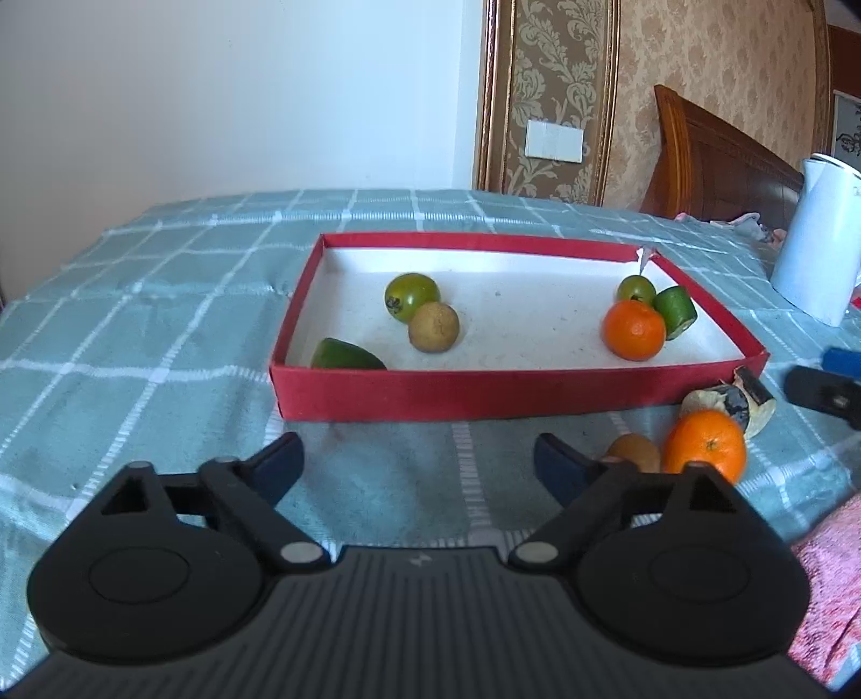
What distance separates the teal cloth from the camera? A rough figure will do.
Roughly 0.22 metres.
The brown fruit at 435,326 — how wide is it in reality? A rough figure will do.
Roughly 0.03 metres.
